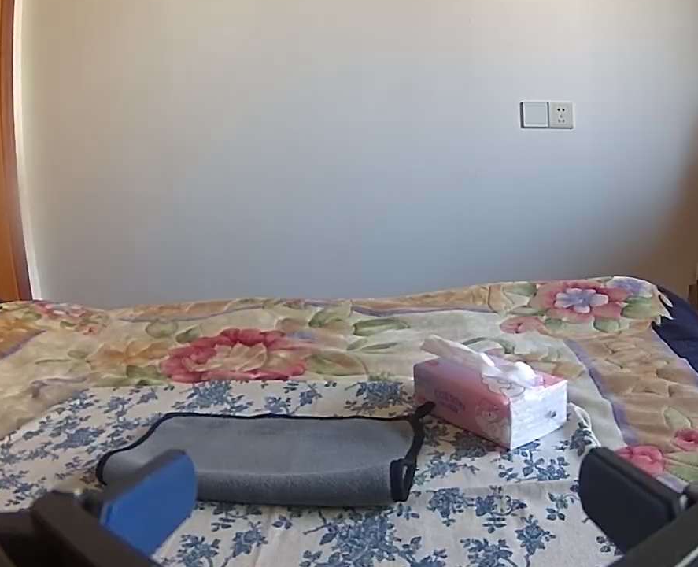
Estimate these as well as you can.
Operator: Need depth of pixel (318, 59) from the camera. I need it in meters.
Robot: Close to 1.82m.
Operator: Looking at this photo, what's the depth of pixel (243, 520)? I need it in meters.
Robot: It's 0.46m away.
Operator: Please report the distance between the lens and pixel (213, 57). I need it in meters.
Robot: 1.86m, roughly.
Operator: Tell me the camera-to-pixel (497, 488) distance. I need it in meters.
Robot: 0.47m or so.
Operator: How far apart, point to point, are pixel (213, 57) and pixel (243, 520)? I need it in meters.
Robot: approx 1.75m
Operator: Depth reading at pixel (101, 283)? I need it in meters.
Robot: Somewhere near 2.09m.
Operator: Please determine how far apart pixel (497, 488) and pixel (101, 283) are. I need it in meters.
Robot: Around 1.96m, point to point.
